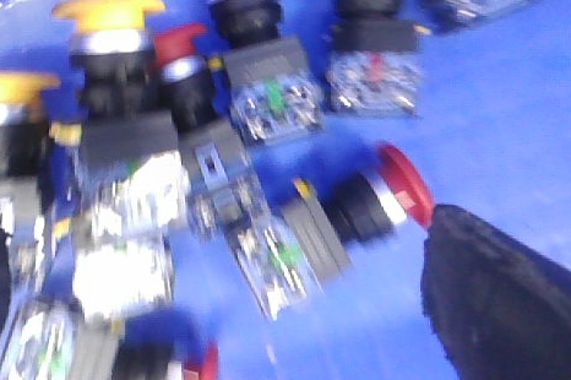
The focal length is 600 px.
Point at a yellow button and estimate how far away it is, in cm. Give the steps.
Pixel: (108, 11)
Edges: (55, 16), (164, 8)
Size in pixels = sqrt((164 - 55)**2 + (16 - 8)**2) = 109 px
Actual size ~ 3.5 cm
Distance = focal length * actual size / size in pixels = 600 * 3.5 / 109 = 19.3 cm
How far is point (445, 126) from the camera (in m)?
0.261
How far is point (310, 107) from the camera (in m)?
0.233
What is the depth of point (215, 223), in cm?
22.4
